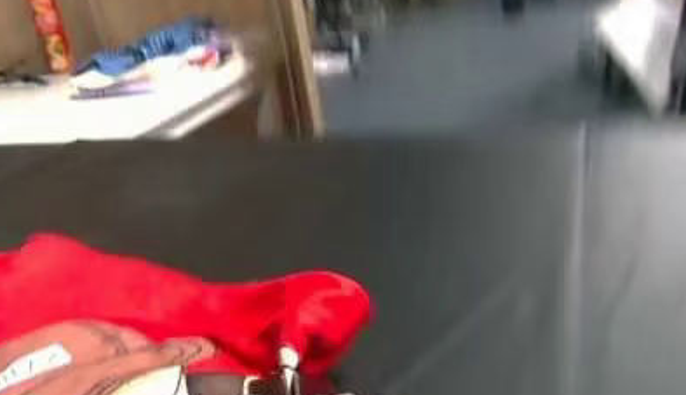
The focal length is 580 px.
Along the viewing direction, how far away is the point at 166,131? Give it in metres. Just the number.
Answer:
0.848
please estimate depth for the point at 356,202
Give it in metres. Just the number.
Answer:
0.432
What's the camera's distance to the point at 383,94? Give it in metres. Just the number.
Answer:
3.735
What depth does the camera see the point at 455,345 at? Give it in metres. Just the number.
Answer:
0.275
